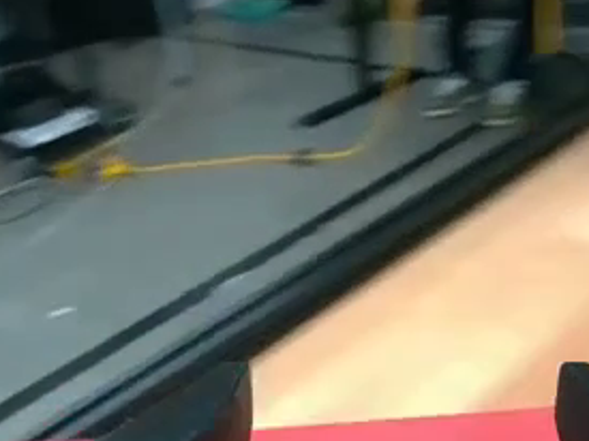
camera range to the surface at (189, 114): 3.14 m
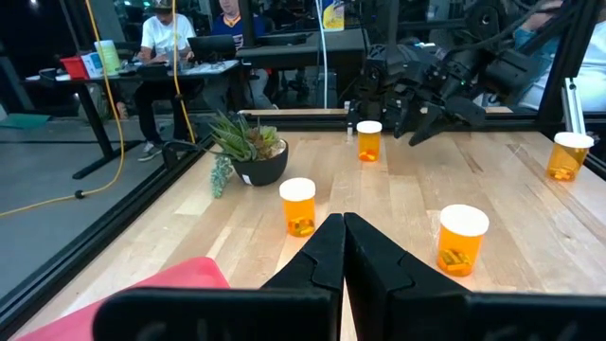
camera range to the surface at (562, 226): 0.38 m
